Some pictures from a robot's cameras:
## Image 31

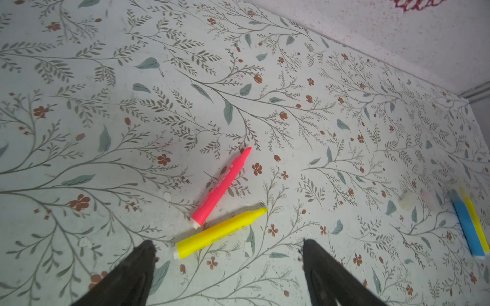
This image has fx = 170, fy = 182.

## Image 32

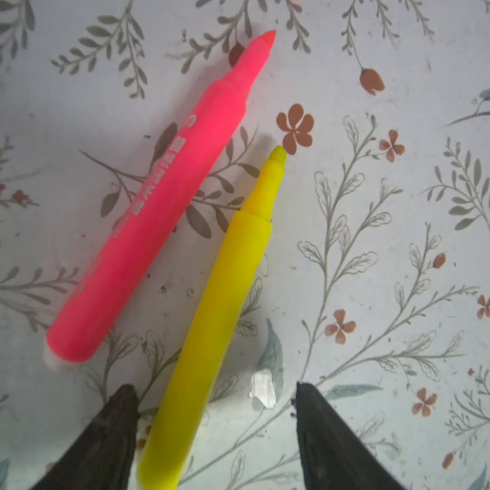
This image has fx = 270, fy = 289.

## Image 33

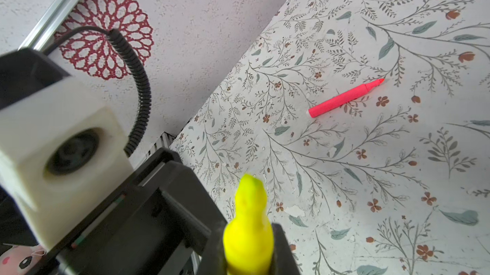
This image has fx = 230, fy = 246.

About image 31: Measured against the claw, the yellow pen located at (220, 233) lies left.
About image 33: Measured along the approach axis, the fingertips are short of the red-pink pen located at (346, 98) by 26.2 cm.
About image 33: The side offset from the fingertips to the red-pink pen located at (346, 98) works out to 15.5 cm right.
